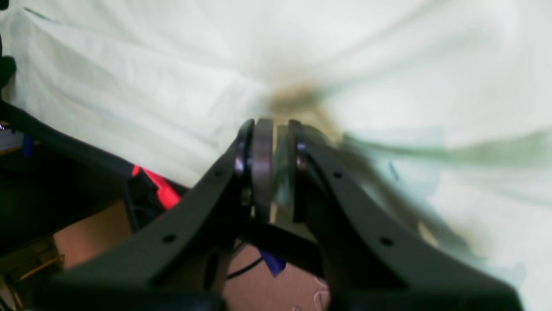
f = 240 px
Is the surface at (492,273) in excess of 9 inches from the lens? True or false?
false
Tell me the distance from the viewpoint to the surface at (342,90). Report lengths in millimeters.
114 millimeters
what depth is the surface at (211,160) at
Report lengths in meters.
0.171 meters
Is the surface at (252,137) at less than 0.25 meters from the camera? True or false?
true
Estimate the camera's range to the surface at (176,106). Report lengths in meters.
0.171 meters
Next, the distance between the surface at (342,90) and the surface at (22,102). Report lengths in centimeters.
40.3 centimeters
